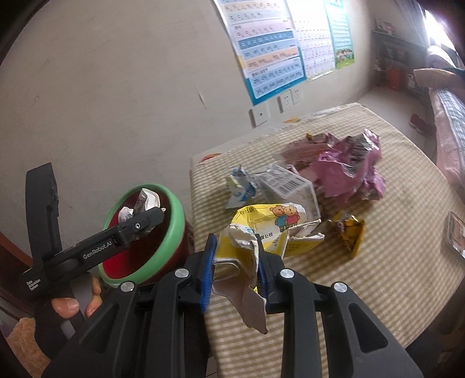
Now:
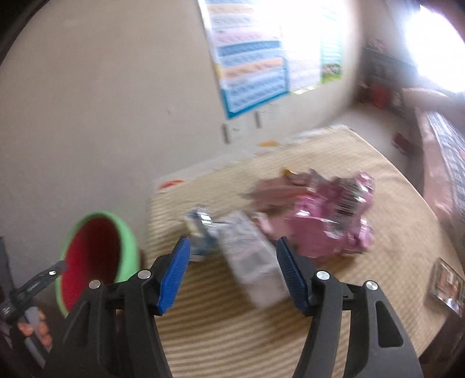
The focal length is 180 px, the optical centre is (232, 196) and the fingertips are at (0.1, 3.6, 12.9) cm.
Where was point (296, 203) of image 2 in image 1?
[318, 155]
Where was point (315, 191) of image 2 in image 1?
[333, 147]
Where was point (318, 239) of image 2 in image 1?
[338, 179]
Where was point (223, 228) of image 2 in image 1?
[261, 175]
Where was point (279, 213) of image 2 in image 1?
[305, 168]
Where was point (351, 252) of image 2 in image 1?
[368, 195]
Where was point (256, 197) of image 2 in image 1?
[285, 157]
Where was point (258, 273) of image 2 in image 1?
[294, 190]
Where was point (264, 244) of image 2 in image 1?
[296, 176]
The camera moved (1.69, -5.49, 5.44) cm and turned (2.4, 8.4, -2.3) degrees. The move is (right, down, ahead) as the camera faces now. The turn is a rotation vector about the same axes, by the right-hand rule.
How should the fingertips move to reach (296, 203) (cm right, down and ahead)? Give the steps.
In image 1: (318, 155)
Lens distortion: too large to triangulate
Depth: about 21.2 cm
Right of the camera: about 7.9 cm
Down from the camera: about 0.9 cm
Offset = (right, down, depth) - fingertips = (7.9, 0.9, 21.2) - (0.1, 3.6, 12.9) = (7.8, -2.7, 8.3) cm
Would the fingertips close on that exact spot? no
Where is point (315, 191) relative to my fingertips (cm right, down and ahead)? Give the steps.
In image 1: (333, 147)
Lens distortion: too large to triangulate
Depth: about 21.5 cm
Right of the camera: about 10.7 cm
Down from the camera: about -0.6 cm
Offset = (right, down, depth) - fingertips = (10.7, -0.6, 21.5) - (0.1, 3.6, 12.9) = (10.6, -4.2, 8.6) cm
Would the fingertips close on that exact spot? no
